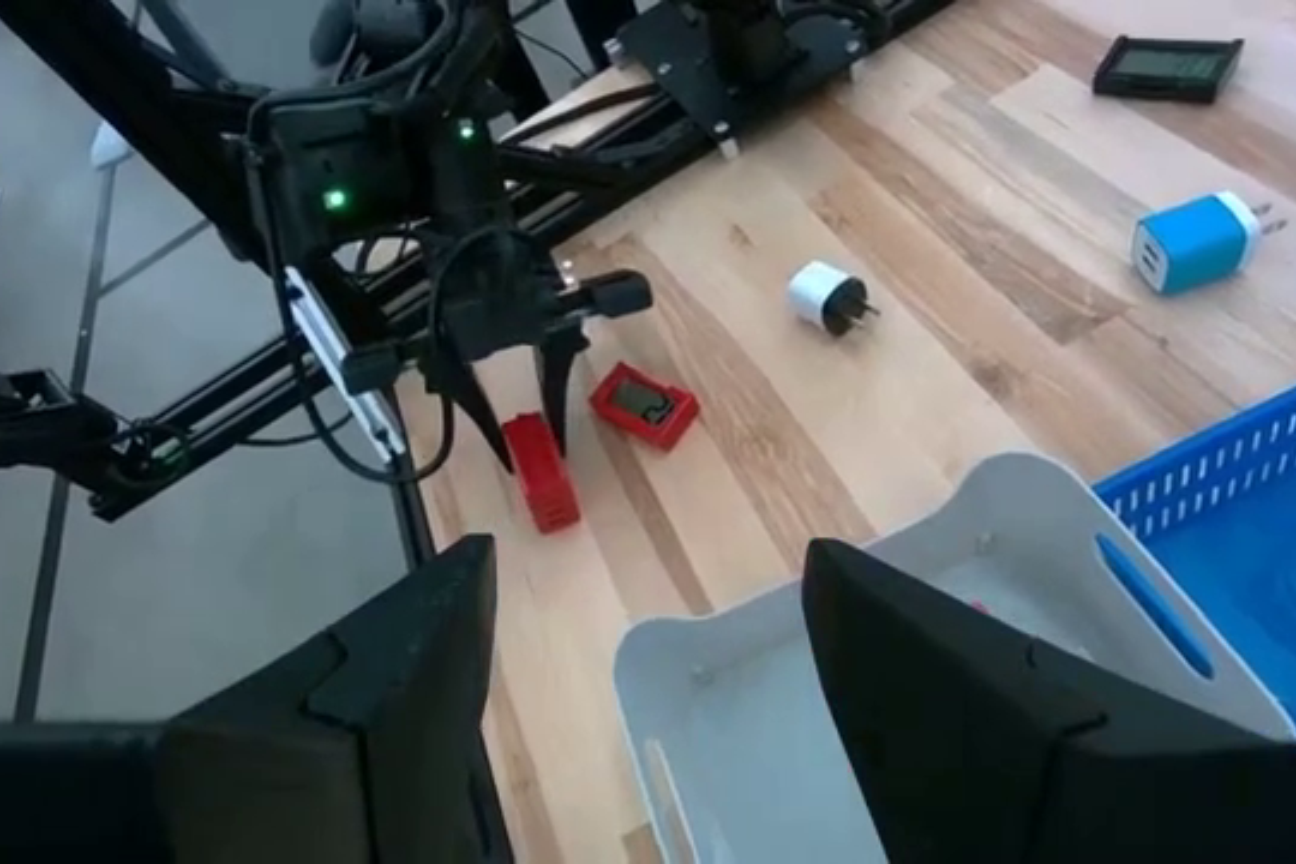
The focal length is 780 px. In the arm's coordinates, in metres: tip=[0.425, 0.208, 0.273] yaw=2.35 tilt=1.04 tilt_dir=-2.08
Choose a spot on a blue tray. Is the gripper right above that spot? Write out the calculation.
Blue tray: pixel (1232, 502)
Going straight down, the gripper lands at: (900, 844)
Error right in the image ≈ 0.163 m
Error up in the image ≈ 0.121 m
Image right, in the arm's axes = (cos(yaw), sin(yaw)) = (cos(2.35), sin(2.35)) = (-0.703, 0.711)
Image up, in the arm's axes = (-sin(yaw), cos(yaw)) = (-0.711, -0.703)
Move = error right × image right + error up × image up = 0.163 × (-0.703, 0.711) + 0.121 × (-0.711, -0.703) = (-0.201, 0.031) m
Target = tip + move = (0.425, 0.208) + (-0.201, 0.031) = (0.224, 0.239) m
Distance to move = √((-0.201)² + 0.031²) = 0.203 m
Lined up (within 0.02 m)? 0.203 ≥ 0.02, so no
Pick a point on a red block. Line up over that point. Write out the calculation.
Red block: pixel (526, 433)
Going straight down, the gripper lands at: (900, 844)
Error right in the image ≈ -0.159 m
Error up in the image ≈ 0.227 m
Image right, in the arm's axes = (cos(yaw), sin(yaw)) = (cos(2.35), sin(2.35)) = (-0.703, 0.711)
Image up, in the arm's axes = (-sin(yaw), cos(yaw)) = (-0.711, -0.703)
Move = error right × image right + error up × image up = -0.159 × (-0.703, 0.711) + 0.227 × (-0.711, -0.703) = (-0.050, -0.273) m
Target = tip + move = (0.425, 0.208) + (-0.050, -0.273) = (0.375, -0.065) m
Distance to move = √((-0.050)² + (-0.273)²) = 0.278 m
Lined up to begin with (within 0.02 m)? 0.278 ≥ 0.02, so no
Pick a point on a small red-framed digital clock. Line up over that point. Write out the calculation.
Small red-framed digital clock: pixel (651, 409)
Going straight down, the gripper lands at: (900, 844)
Error right in the image ≈ -0.088 m
Error up in the image ≈ 0.242 m
Image right, in the arm's axes = (cos(yaw), sin(yaw)) = (cos(2.35), sin(2.35)) = (-0.703, 0.711)
Image up, in the arm's axes = (-sin(yaw), cos(yaw)) = (-0.711, -0.703)
Move = error right × image right + error up × image up = -0.088 × (-0.703, 0.711) + 0.242 × (-0.711, -0.703) = (-0.110, -0.233) m
Target = tip + move = (0.425, 0.208) + (-0.110, -0.233) = (0.315, -0.025) m
Distance to move = √((-0.110)² + (-0.233)²) = 0.258 m
Lined up to begin with (within 0.02 m)? 0.258 ≥ 0.02, so no
